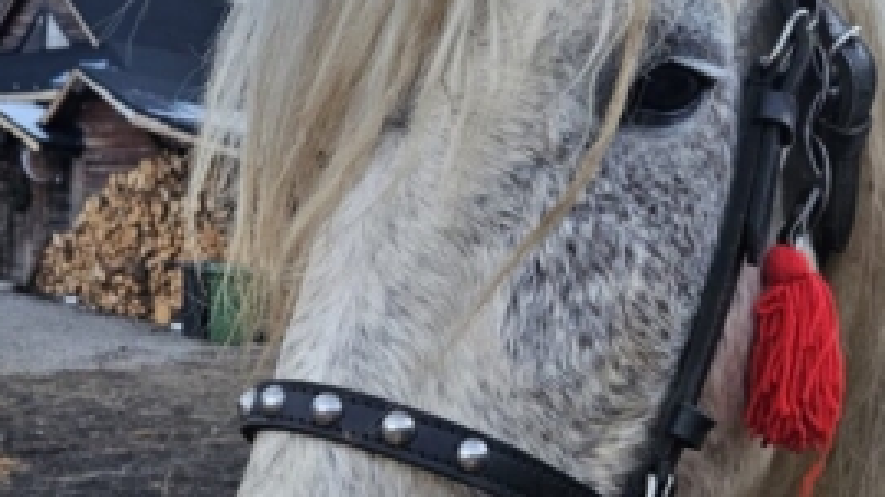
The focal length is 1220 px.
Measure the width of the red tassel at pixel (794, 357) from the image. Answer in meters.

roughly 0.048m

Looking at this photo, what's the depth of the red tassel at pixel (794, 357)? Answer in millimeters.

I'd estimate 656mm.

